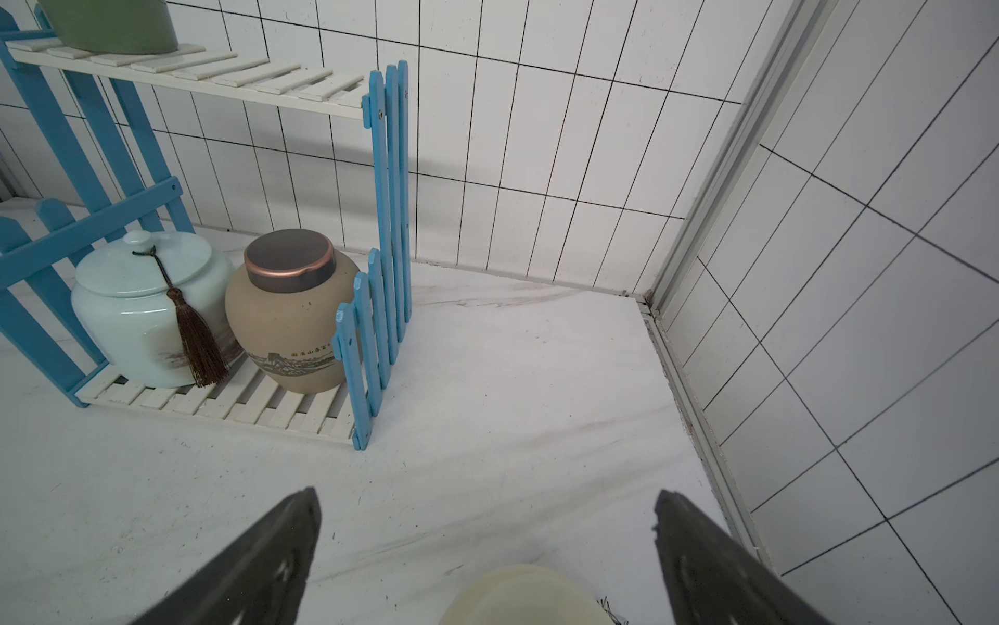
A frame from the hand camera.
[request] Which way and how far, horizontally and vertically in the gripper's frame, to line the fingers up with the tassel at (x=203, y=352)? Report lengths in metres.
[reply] Left: 0.268 m and down: 0.089 m
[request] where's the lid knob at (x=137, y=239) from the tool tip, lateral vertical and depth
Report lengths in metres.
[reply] Left: 0.311 m, up: 0.005 m and forward: 0.237 m
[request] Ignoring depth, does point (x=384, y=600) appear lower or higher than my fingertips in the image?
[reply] Lower
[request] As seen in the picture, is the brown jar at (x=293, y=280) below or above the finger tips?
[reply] Above
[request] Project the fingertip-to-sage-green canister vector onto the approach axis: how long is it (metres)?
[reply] 0.271 m
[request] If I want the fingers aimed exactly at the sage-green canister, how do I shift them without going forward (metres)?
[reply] Left: 0.286 m and up: 0.153 m
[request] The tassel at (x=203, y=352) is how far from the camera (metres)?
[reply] 0.327 m
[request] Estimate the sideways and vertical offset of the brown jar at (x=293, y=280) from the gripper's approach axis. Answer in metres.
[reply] Left: 0.165 m and down: 0.021 m
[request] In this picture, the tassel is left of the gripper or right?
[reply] Left
